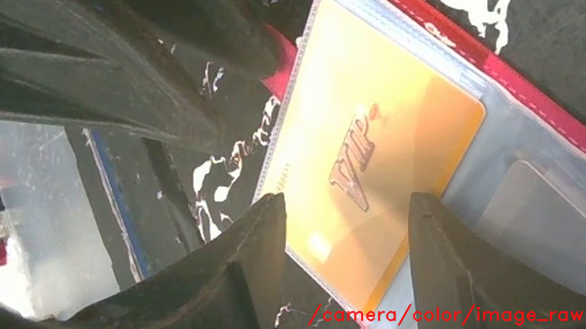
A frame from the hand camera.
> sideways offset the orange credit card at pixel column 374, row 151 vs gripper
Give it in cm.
0.8cm to the right
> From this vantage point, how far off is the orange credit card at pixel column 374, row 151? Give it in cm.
15.9cm
